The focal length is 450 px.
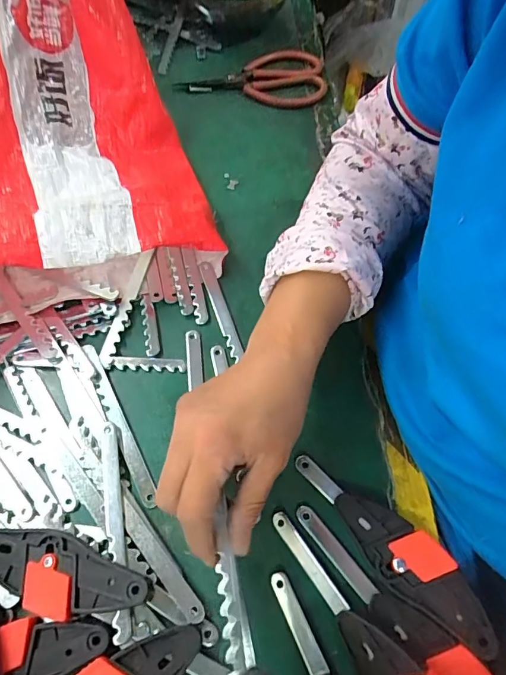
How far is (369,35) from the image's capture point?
0.947 m

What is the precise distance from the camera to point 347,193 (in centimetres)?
34.1

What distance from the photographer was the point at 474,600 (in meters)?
0.296

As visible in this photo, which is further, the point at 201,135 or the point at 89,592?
the point at 201,135

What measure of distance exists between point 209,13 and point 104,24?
0.188 metres

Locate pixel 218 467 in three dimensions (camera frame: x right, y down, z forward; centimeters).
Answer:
(-2.0, 7.4, 25.5)

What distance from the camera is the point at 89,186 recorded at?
41.7 centimetres

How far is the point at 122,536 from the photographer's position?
32.1cm

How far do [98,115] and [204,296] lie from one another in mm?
219

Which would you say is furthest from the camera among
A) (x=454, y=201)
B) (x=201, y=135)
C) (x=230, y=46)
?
(x=230, y=46)

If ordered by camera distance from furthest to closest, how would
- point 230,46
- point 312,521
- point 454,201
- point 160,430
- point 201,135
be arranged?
point 230,46 > point 201,135 > point 160,430 > point 312,521 > point 454,201

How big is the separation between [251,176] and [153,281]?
0.582ft

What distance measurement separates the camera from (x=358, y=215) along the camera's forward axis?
338mm

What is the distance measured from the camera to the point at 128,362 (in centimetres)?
39.4

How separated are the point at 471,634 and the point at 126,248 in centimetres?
37.6

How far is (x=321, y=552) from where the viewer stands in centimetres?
32.0

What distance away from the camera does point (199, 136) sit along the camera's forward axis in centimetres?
52.3

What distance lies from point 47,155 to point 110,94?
0.312ft

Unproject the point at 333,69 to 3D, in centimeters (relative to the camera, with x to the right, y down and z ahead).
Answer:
(17.3, -57.5, 97.1)

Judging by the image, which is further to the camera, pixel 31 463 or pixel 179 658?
pixel 31 463

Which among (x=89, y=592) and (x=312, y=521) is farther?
(x=312, y=521)

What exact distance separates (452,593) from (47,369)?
1.157ft

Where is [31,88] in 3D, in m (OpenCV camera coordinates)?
(-0.203, -0.228, 0.414)
